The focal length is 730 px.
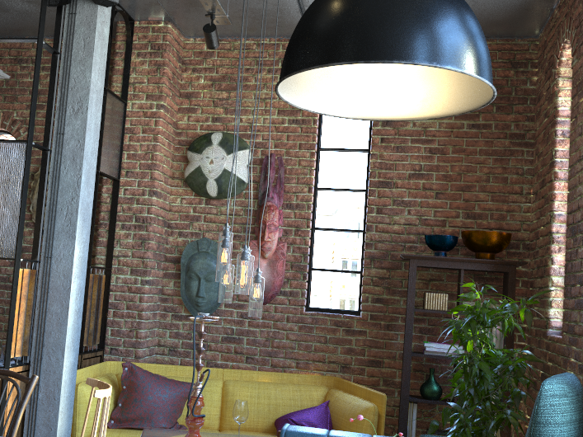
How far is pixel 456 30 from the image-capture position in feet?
5.29

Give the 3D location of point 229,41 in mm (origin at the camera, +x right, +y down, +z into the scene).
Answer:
(-496, -1401, 5745)

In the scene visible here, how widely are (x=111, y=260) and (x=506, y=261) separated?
9.08 feet

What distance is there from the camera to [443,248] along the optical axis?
502 centimetres

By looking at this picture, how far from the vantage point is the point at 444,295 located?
5.01 metres

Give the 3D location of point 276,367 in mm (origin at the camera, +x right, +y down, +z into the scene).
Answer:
(-111, 1111, 5425)

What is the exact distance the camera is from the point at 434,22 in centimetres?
159

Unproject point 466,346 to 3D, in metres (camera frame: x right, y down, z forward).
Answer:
(0.97, 0.72, 4.14)

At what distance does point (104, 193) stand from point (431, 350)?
261cm

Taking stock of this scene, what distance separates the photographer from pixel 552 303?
4.57m

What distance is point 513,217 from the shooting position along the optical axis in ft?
17.4

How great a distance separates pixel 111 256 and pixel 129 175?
616 millimetres

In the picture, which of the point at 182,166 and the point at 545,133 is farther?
the point at 182,166

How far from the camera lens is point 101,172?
5.02 m

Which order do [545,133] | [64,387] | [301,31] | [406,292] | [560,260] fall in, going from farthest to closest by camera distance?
[406,292], [545,133], [560,260], [64,387], [301,31]

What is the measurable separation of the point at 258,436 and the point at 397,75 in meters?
2.78

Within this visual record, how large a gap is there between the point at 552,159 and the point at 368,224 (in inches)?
53.7

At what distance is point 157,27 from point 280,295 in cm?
223

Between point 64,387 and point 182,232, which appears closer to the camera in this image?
point 64,387

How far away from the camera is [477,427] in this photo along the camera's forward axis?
13.0 feet

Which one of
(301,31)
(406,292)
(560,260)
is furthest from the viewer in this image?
(406,292)

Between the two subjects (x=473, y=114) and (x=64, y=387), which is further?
(x=473, y=114)

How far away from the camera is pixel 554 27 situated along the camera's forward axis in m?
4.87
